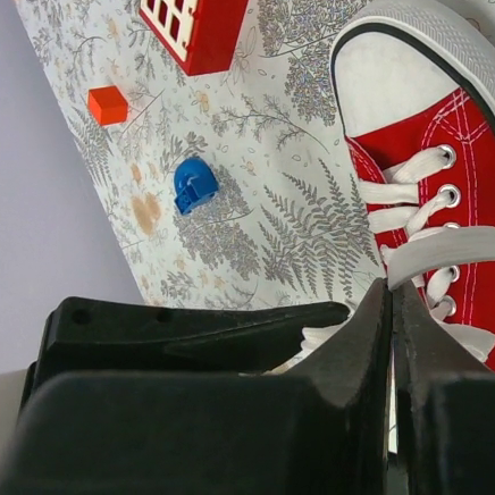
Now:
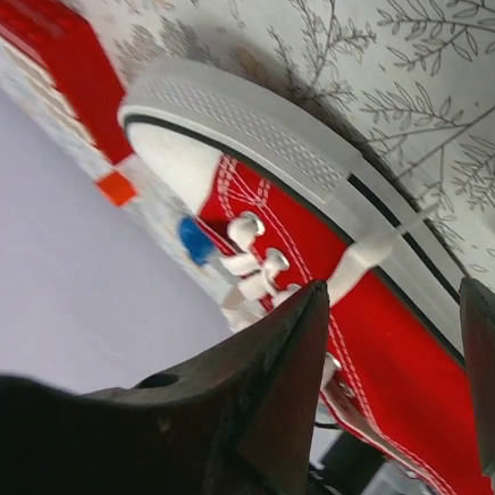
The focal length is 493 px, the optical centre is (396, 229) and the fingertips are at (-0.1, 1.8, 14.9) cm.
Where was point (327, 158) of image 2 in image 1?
out of view
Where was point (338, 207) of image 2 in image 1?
out of view
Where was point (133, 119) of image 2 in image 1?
[377, 28]
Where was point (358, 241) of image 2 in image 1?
out of view
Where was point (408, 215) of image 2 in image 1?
out of view
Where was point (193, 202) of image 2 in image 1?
[373, 122]
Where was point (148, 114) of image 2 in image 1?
[403, 29]
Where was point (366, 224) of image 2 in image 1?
out of view
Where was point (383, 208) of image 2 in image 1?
out of view
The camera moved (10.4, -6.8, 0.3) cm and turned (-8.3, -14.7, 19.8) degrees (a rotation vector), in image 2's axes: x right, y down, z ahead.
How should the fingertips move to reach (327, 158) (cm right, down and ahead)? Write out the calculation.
Match in image 1: out of view, so can't triangulate
Depth ~ 16.5 cm
Right of the camera = (x - centre x) * depth / focal length = (327 - 396) * 16.5 / 493 = -2.3 cm
Down from the camera = (y - centre y) * depth / focal length = (158 - 229) * 16.5 / 493 = -2.4 cm
Offset = (right, down, depth) - fingertips = (-2.3, -2.4, 16.5) - (-0.1, 1.8, 14.9) = (-2.2, -4.2, 1.6) cm
Between the fingers? no
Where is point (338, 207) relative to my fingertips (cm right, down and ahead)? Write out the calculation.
Match in image 1: out of view, so can't triangulate
Depth ~ 16.7 cm
Right of the camera = (x - centre x) * depth / focal length = (338 - 396) * 16.7 / 493 = -2.0 cm
Down from the camera = (y - centre y) * depth / focal length = (207 - 229) * 16.7 / 493 = -0.7 cm
Offset = (right, down, depth) - fingertips = (-2.0, -0.7, 16.7) - (-0.1, 1.8, 14.9) = (-1.9, -2.5, 1.8) cm
Between the fingers? no
